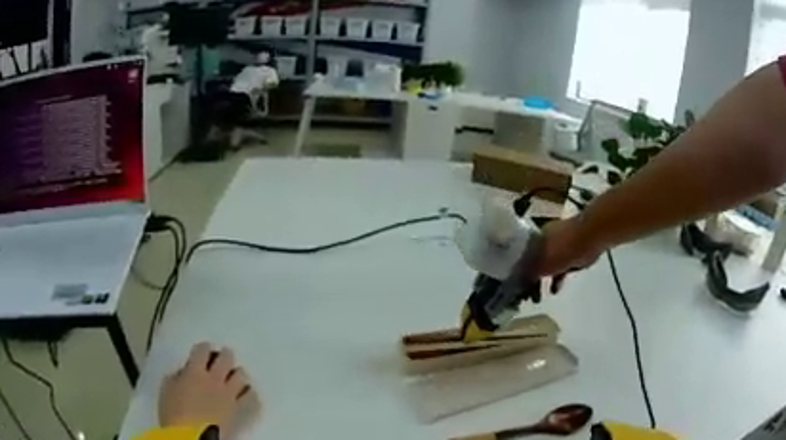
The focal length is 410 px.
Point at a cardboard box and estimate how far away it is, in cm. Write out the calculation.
Location: (502, 168)
Edge pixels: (474, 160), (569, 183)
Span in the image = √((569 − 474)² + (183 − 160)²) = 98 px
Real span ≈ 29.0 cm
Distance = focal length × real span / span in the image = 410 × 29.0 / 98 = 121.3 cm
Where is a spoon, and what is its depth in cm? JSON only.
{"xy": [567, 420], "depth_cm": 41.8}
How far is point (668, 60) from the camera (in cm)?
280.4
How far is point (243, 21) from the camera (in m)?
4.74
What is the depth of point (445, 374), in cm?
48.7
